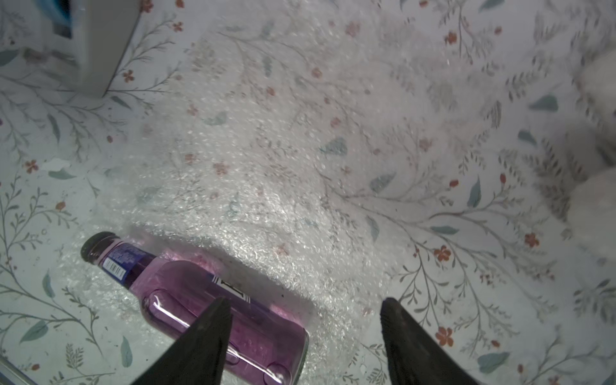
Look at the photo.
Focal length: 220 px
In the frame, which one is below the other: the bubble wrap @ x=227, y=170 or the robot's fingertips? The robot's fingertips
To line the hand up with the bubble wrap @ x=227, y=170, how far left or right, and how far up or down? Left 85 millimetres, then up 1 millimetre
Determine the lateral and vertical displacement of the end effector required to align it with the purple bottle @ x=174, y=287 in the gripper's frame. Left 111 millimetres, then down 62 millimetres
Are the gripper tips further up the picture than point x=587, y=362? Yes
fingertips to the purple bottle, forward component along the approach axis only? Approximately 63 millimetres
